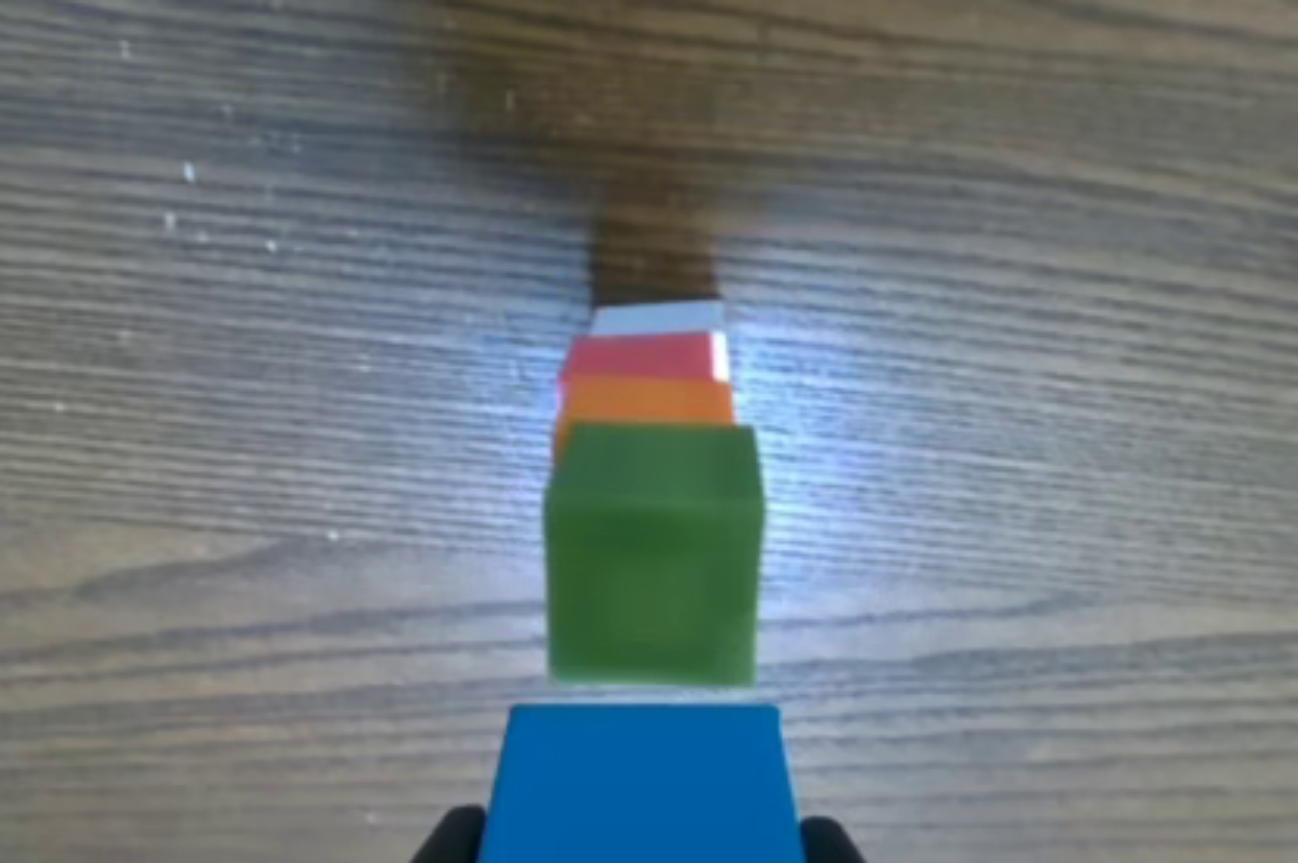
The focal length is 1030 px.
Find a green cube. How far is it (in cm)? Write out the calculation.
Location: (652, 498)
Opposite edges: (651, 683), (657, 427)
Apparent size = sqrt((657 - 651)^2 + (683 - 427)^2) = 256 px
Physical size: about 3.4 cm
Depth = focal length * physical size / apparent size = 1030 * 3.4 / 256 = 13.7 cm
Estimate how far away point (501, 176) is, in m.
0.201
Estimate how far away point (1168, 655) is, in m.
0.245
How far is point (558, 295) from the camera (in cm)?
21.2
